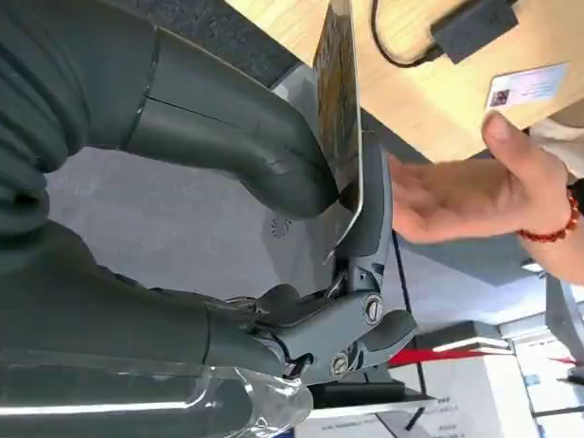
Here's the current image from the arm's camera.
Query: Depth order question: does point column 495, row 69 come after point column 219, row 186 going away from the camera? (yes/no)
Result: no
Query: Hey, which is nearer the camera, point column 304, row 238 or point column 229, row 201? Tell me briefly.
Result: Point column 304, row 238, it seems.
Query: Point column 176, row 215 further away than point column 305, row 238? (yes/no)
Result: yes
Query: What's the depth of point column 152, row 282 in this frame? Tell me briefly.
Result: 2.93 m or so.
